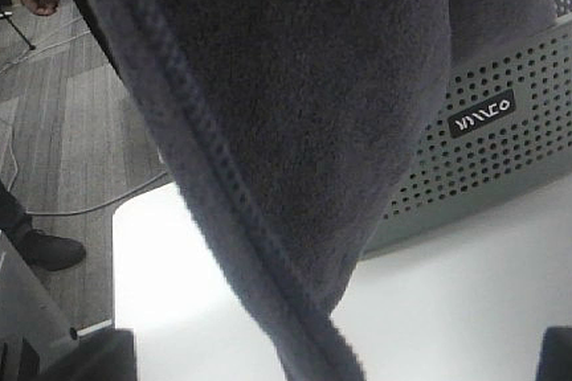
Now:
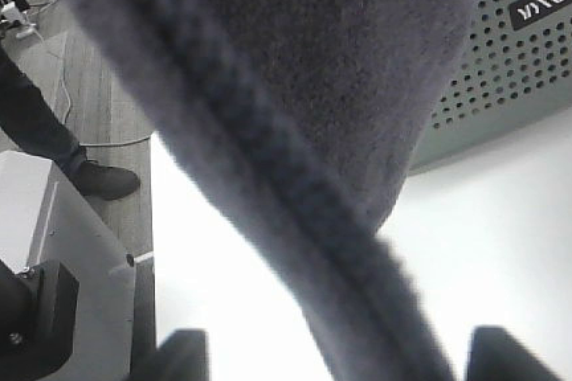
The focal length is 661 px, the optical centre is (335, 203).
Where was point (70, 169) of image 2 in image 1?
[16, 239]
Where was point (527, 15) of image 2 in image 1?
[463, 126]
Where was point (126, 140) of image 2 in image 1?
[74, 210]
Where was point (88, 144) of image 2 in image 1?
[34, 213]
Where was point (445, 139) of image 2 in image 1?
[393, 229]
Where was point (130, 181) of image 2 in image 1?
[76, 252]
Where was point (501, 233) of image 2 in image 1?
[441, 316]
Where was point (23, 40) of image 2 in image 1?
out of view
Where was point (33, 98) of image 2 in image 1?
out of view
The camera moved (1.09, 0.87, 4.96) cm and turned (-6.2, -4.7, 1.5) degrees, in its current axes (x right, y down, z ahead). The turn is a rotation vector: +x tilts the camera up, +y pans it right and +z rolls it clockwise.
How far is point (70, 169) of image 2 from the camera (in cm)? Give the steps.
In image 1: (16, 239)
Lens distortion: small
Without the rotation = (16, 239) rotated by (6.2, 4.7, -1.5) degrees = (81, 175)
Disparity in x = 81 - 70 = 11 px
Pixels from centre = 81 - 335 = -254 px
Depth = (focal length × move right - pixels from centre × move ahead) / disparity = (661 × 1.09 - (-254) × 4.96) / 11 = (720.49 - (-1259.84)) / 11 = 1980.33 / 11 = 180.0 cm
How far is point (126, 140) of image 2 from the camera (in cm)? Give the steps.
In image 1: (74, 210)
Lens distortion: small
Without the rotation = (74, 210) rotated by (6.2, 4.7, -1.5) degrees = (133, 145)
Disparity in x = 133 - 126 = 7 px, too small to triangulate
Depth ≈ 203.4 cm
